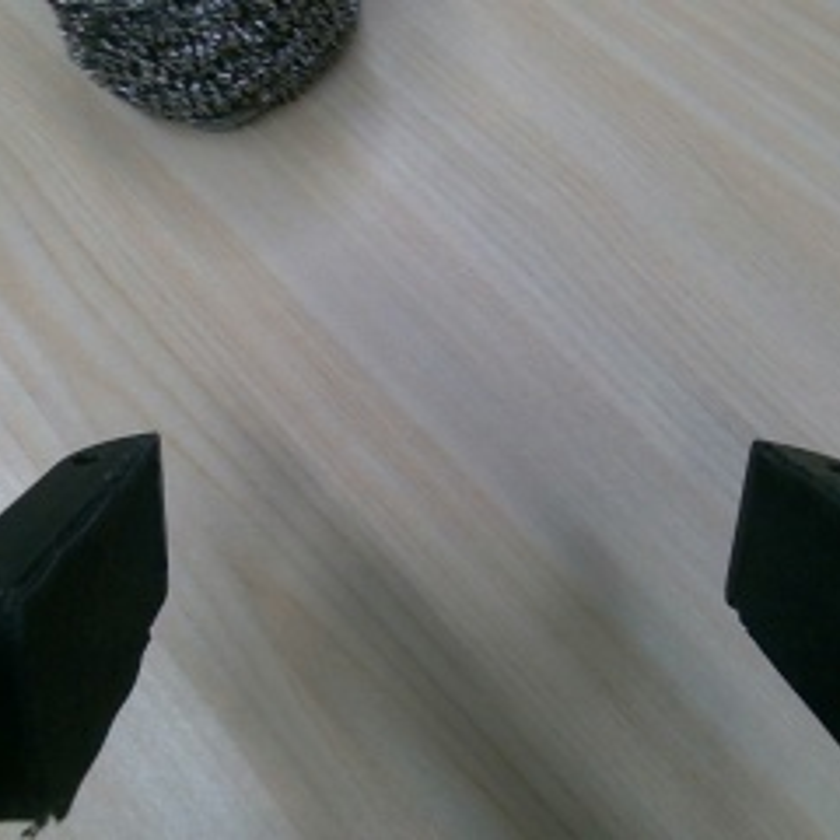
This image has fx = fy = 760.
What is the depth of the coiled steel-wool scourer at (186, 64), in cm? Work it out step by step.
Actual size ≈ 4.6 cm
Endpoints: (78, 64), (330, 64)
Size in the image = 330 - 78 = 252 px
Distance = focal length · actual size / size in the image = 760 · 4.6 / 252 = 13.9 cm
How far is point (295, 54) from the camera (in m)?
0.133
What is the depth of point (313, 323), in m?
0.139
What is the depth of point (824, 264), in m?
0.139
